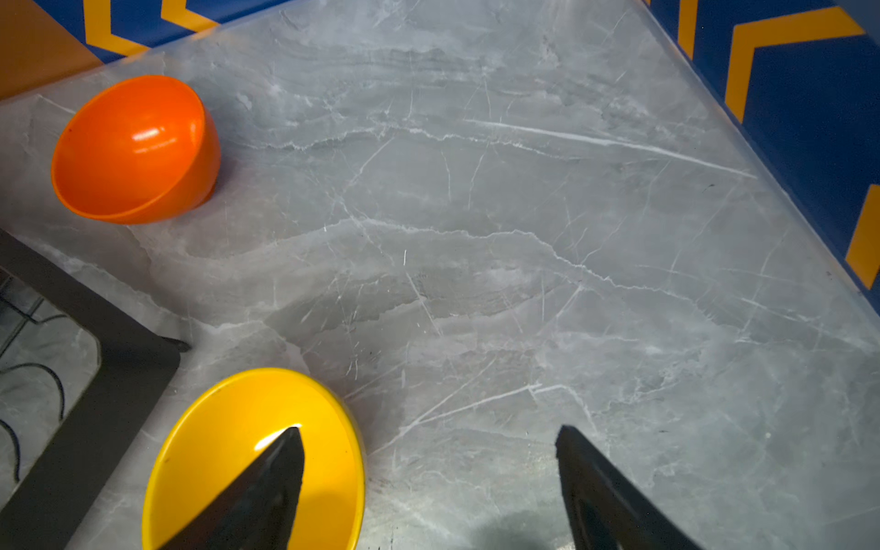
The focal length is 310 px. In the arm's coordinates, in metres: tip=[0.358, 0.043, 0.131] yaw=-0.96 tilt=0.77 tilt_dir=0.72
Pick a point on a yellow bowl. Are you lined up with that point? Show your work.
Yellow bowl: pixel (261, 402)
Spot straight below the gripper: (444, 401)
Offset right in the picture ≈ -0.106 m
Offset up in the picture ≈ 0.002 m
Picture right, in the arm's axes = (cos(yaw), sin(yaw)) = (cos(-0.96), sin(-0.96)) = (0.574, -0.819)
Picture up, in the arm's axes = (-sin(yaw), cos(yaw)) = (0.819, 0.574)
Move = offset right × picture right + offset up × picture up = -0.106 × (0.574, -0.819) + 0.002 × (0.819, 0.574) = (-0.059, 0.088) m
Goal = tip + move = (0.358, 0.043) + (-0.059, 0.088) = (0.299, 0.131) m
Length of the move = √((-0.059)² + 0.088²) = 0.106 m
Lined up (within 0.02 m)? 0.106 ≥ 0.02, so no
